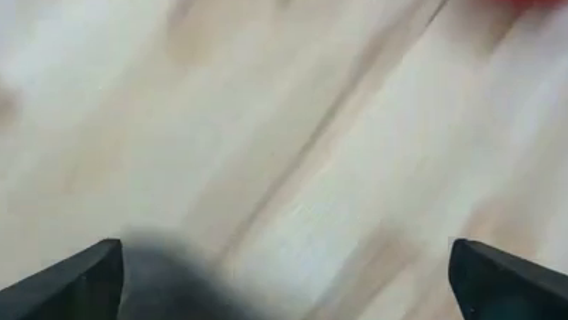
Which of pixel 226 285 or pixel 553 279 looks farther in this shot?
pixel 226 285

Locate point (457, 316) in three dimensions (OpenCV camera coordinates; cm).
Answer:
(9.6, 8.7, 25.9)

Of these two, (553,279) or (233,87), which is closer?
(553,279)

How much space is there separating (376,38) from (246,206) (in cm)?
13.4

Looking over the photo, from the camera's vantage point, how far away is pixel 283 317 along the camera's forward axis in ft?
0.797

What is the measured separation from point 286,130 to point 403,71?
8.5cm

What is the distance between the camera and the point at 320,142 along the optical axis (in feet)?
0.891

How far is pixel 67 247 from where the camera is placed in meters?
0.234

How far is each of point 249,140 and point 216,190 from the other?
0.035 metres

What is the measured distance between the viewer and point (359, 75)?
0.940 feet

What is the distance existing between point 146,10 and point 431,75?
0.180 m

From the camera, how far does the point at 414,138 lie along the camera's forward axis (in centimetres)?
28.2

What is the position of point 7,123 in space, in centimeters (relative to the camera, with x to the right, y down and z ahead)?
(-15.5, -2.0, 24.4)

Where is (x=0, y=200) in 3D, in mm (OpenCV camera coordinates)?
(-153, 22, 234)

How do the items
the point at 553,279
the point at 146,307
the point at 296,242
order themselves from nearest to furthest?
the point at 553,279
the point at 146,307
the point at 296,242

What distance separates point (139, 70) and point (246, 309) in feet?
0.490

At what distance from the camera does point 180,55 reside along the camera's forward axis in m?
0.271

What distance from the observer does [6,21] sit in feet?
0.849

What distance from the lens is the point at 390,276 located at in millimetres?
258

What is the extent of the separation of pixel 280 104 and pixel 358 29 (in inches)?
2.84

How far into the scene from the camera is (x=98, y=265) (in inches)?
3.44

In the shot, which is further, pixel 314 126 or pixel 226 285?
pixel 314 126

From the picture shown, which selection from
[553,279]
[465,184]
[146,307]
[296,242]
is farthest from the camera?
[465,184]
